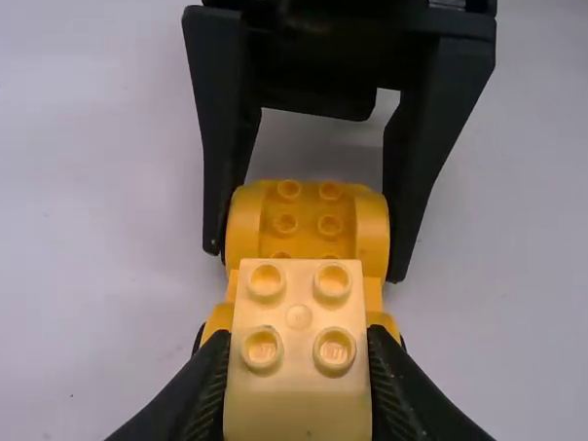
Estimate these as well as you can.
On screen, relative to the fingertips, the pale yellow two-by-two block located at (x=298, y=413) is lower.
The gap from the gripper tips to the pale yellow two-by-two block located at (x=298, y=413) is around 0.016 m.
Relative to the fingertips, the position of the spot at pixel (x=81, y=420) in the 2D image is lower.
